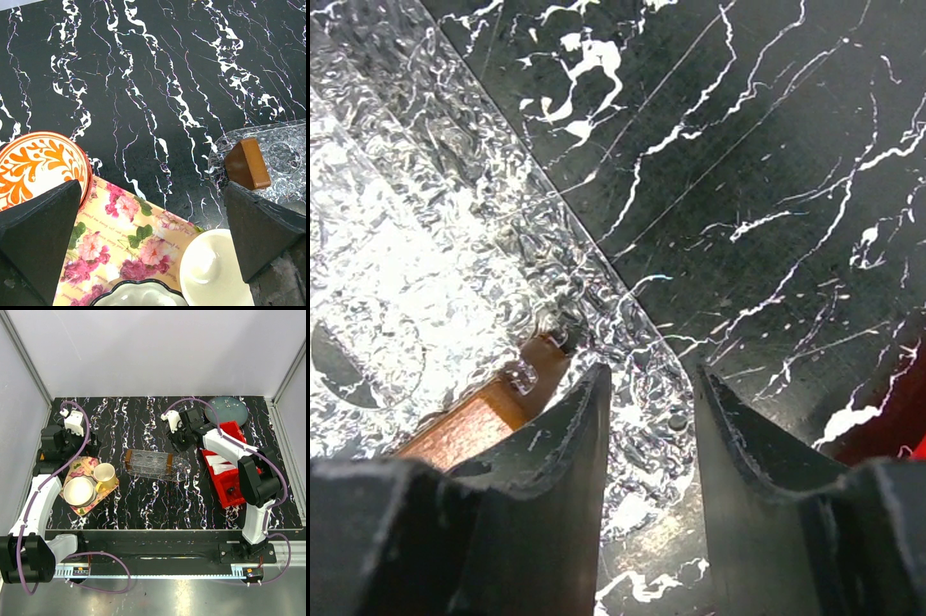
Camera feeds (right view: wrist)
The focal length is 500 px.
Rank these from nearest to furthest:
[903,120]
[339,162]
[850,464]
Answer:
1. [339,162]
2. [903,120]
3. [850,464]

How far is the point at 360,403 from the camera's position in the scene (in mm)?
234

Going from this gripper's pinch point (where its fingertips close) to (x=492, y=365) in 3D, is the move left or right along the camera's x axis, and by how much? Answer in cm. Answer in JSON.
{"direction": "left", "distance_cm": 4.8}

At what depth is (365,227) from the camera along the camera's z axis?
0.497ft

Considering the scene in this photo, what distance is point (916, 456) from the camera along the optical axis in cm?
19.8

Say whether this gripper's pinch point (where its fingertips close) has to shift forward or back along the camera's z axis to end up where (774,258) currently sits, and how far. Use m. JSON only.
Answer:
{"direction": "forward", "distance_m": 0.065}

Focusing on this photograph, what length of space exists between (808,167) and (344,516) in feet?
0.694

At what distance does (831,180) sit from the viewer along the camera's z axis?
20.6cm

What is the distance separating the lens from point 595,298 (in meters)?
0.221

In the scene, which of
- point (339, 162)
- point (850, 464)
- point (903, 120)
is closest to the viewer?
point (339, 162)

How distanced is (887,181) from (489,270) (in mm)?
174

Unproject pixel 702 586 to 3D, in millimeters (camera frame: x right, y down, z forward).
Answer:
(42, 137, 241)

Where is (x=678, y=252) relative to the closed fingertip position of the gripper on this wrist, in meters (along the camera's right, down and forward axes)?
(0.016, -0.045, 0.067)

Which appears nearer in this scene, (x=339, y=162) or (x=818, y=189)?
(x=339, y=162)

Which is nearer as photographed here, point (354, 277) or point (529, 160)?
point (354, 277)

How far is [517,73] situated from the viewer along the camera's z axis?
0.683 ft

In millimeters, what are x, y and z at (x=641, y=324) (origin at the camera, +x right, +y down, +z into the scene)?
(11, 8, 221)

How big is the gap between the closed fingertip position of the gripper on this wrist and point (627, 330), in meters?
0.074

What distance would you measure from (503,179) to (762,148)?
4.30 inches

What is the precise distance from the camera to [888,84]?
0.199 meters

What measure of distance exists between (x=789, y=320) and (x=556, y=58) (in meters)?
0.147

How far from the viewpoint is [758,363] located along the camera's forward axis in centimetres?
22.1

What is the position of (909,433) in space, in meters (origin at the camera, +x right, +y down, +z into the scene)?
(0.136, 0.058, 0.222)

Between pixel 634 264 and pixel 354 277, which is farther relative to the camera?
pixel 634 264

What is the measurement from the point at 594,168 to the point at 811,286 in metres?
0.106

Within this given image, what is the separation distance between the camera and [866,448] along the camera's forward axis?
22.5 cm

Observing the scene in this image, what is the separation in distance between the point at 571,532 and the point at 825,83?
0.653ft
